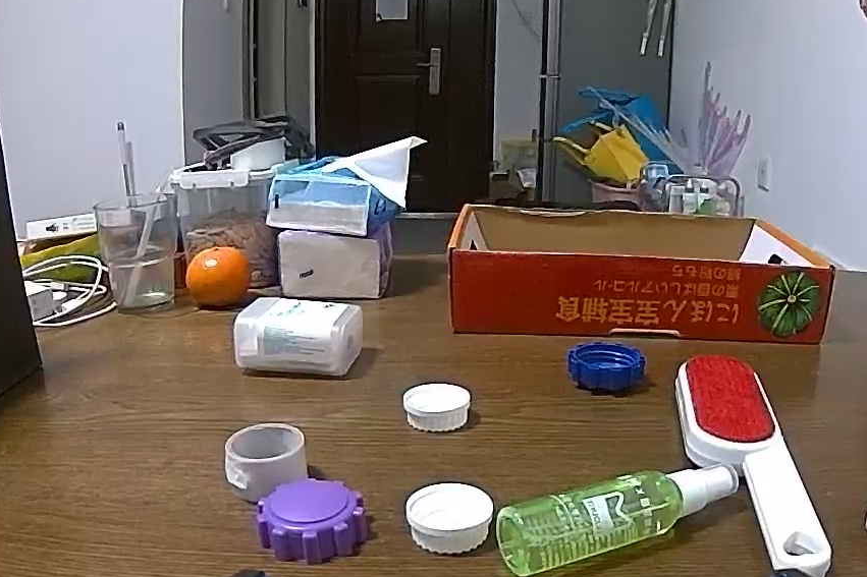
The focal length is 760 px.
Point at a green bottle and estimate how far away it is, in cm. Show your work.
Position in the image: (545, 534)
Opposite edges: (610, 481), (627, 545)
Size in the image = √((627 - 610)² + (545 - 481)²) = 66 px
Physical size ≈ 3.1 cm
Depth = focal length · physical size / size in the image = 760 · 3.1 / 66 = 35.7 cm
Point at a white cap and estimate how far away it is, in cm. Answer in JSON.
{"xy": [449, 516], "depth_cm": 35.4}
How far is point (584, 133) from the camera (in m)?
3.020
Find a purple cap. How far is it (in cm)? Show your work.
Position in the image: (308, 520)
Opposite edges: (259, 534), (364, 507)
Size in the image = √((364 - 259)² + (534 - 507)²) = 108 px
Physical size ≈ 5.2 cm
Depth = focal length · physical size / size in the image = 760 · 5.2 / 108 = 36.6 cm
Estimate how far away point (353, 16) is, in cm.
445.7
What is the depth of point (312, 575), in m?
0.330
